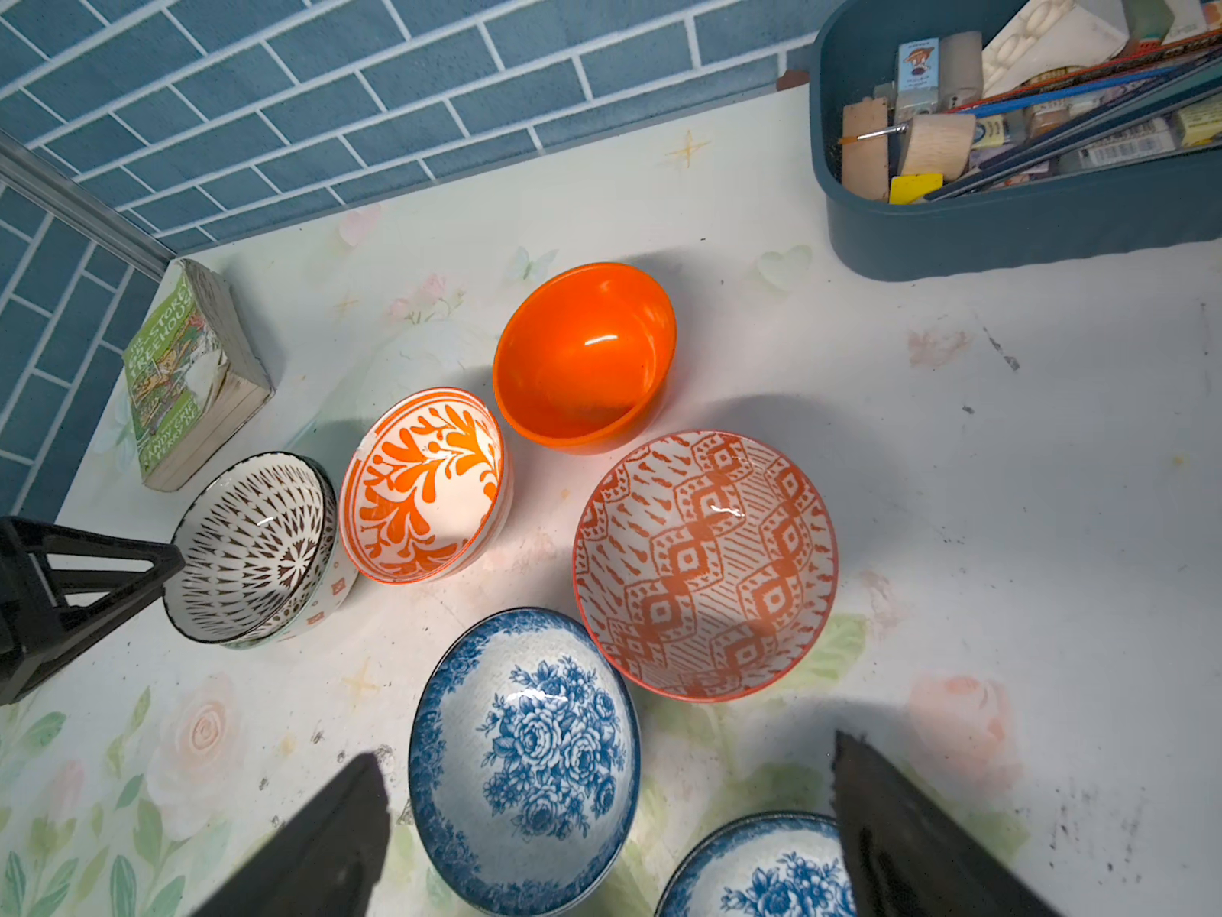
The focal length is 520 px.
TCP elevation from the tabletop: 186 mm
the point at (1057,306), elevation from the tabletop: 0 mm
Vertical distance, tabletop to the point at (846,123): 28 mm
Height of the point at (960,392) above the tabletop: 0 mm
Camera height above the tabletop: 287 mm
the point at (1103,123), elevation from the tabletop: 25 mm
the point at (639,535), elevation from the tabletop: 24 mm
